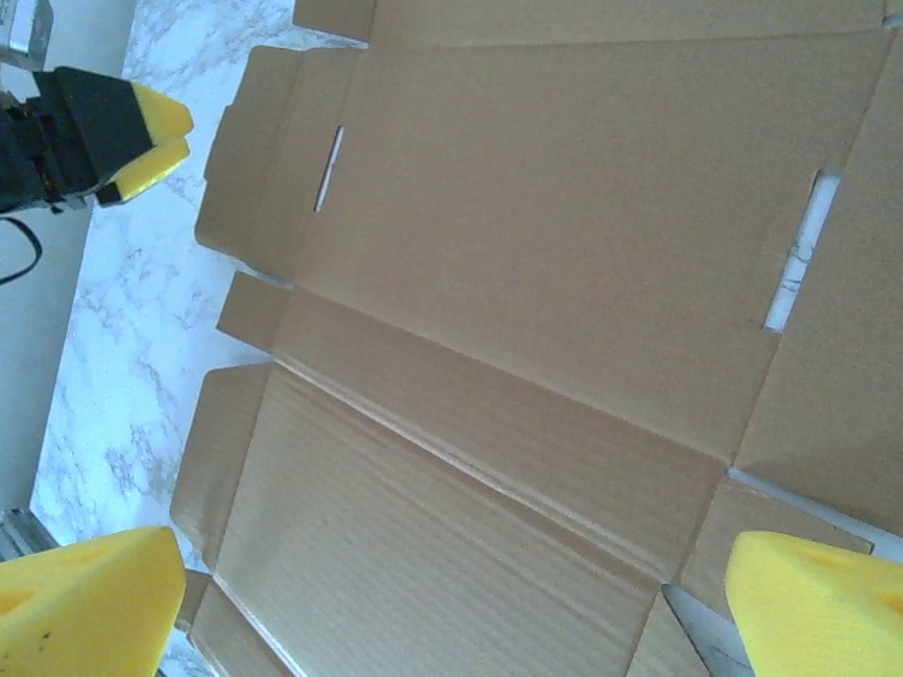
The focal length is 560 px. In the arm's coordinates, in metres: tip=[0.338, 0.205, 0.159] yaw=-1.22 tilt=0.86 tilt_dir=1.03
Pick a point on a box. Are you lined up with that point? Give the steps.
Box: pixel (522, 210)
Where the gripper would land if lowered straight down: (686, 502)
Offset right in the picture ≈ -0.064 m
Offset up in the picture ≈ 0.133 m
Picture right, in the arm's axes = (cos(yaw), sin(yaw)) = (cos(-1.22), sin(-1.22)) = (0.344, -0.939)
Picture up, in the arm's axes = (-sin(yaw), cos(yaw)) = (0.939, 0.344)
Move = offset right × picture right + offset up × picture up = -0.064 × (0.344, -0.939) + 0.133 × (0.939, 0.344) = (0.103, 0.106) m
Target = tip + move = (0.338, 0.205) + (0.103, 0.106) = (0.441, 0.311) m
Distance to move = √(0.103² + 0.106²) = 0.148 m
Lined up (within 0.02 m)? 0.148 ≥ 0.02, so no
